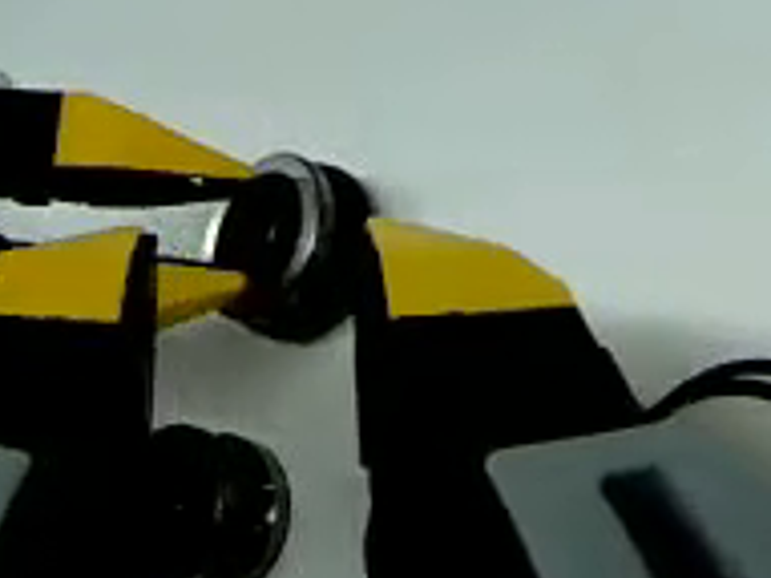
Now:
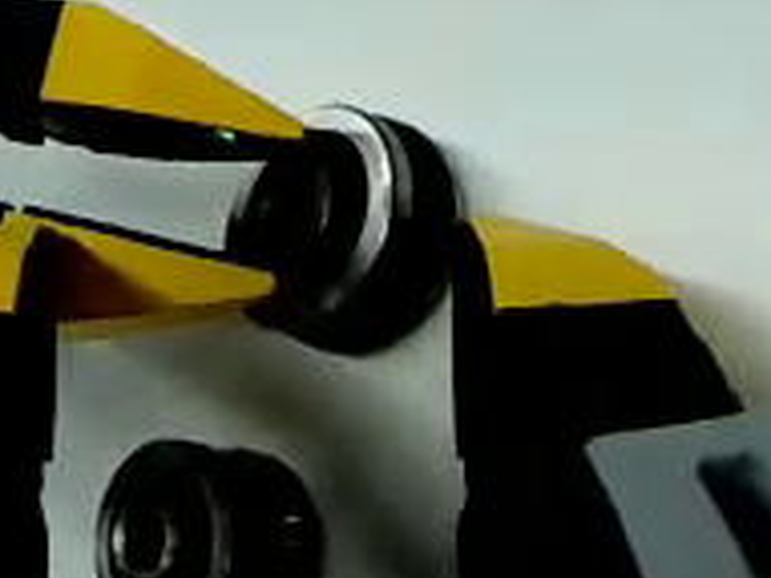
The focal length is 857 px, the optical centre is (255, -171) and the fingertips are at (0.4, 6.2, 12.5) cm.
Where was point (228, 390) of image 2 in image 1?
[210, 376]
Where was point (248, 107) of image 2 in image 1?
[211, 159]
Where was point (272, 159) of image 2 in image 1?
[234, 196]
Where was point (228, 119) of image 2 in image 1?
[199, 168]
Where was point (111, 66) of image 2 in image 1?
[106, 137]
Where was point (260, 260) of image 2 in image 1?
[237, 266]
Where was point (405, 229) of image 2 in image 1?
[329, 243]
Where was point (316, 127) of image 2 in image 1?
[263, 170]
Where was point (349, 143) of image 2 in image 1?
[289, 181]
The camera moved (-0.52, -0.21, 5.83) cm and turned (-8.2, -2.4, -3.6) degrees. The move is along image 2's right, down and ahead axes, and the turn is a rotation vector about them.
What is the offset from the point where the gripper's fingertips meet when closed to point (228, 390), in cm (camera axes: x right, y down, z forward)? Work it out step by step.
Same point in image 1: (210, 376)
Lens distortion: large, but it has little effect on this depth
With the camera's turn undone = (210, 376) rotated by (8.2, 2.4, 3.6) degrees = (220, 214)
Shift in y = 214 - 390 = -176 px
Pixels from centre = 214 - (-171) = 385 px
Depth = (focal length * move down - pixels from centre * move ahead) / shift = (857 * (-0.21) - 385 * 5.83) / (-176) = (-179.97 - 2244.55) / (-176) = -2424.52 / (-176) = 13.8 cm
Right of the camera ~ -0.5 cm
Down from the camera ~ 10.6 cm
From the fingertips = (right, down, depth) - fingertips = (-0.5, 10.6, 13.8) - (0.4, 6.2, 12.5) = (-0.9, 4.4, 1.3) cm
Between the fingers? no
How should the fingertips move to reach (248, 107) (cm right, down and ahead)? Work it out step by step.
Same point in image 1: (211, 159)
Lens distortion: too large to triangulate
Depth by eye ~ 14.0 cm
Right of the camera ~ -0.1 cm
Down from the camera ~ 4.7 cm
From the fingertips = (right, down, depth) - fingertips = (-0.1, 4.7, 14.0) - (0.4, 6.2, 12.5) = (-0.5, -1.5, 1.5) cm
Between the fingers? maybe
